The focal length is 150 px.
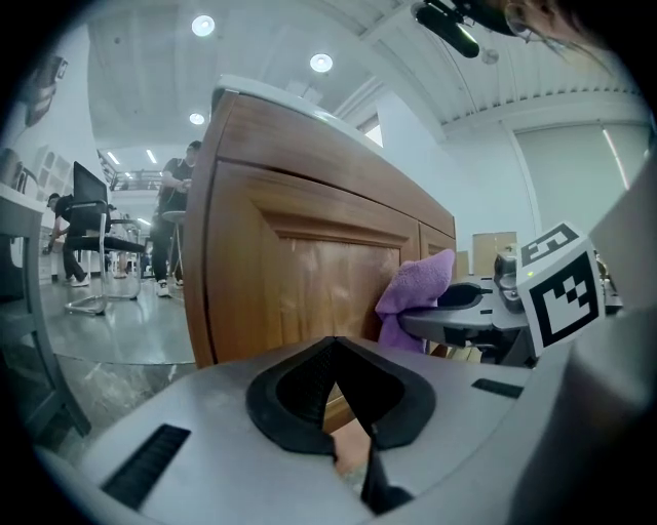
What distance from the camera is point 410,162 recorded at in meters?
2.346

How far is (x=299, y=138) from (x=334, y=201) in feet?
0.218

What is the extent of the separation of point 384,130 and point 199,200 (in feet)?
13.208

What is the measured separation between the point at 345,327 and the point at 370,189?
6.20 inches

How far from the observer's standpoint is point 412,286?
14.7 centimetres

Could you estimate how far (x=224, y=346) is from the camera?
8.6 cm

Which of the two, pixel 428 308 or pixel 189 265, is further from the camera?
pixel 428 308

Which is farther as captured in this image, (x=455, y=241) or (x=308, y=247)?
(x=455, y=241)

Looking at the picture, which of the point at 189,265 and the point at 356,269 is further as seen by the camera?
the point at 356,269

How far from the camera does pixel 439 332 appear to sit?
0.396ft

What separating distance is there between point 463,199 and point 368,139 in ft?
8.279

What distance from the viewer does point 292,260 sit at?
123 mm

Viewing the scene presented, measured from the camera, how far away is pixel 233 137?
85 mm

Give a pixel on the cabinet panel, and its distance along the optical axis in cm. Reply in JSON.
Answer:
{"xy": [297, 276], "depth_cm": 12.5}

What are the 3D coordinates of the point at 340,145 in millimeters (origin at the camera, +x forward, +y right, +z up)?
(143, 9, 125)

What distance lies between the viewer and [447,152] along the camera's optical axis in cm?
179.2

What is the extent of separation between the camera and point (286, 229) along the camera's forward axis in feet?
0.384

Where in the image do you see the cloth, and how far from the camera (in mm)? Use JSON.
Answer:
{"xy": [417, 297], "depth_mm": 146}

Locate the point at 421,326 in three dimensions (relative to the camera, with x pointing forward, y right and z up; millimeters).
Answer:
(136, 90, -65)
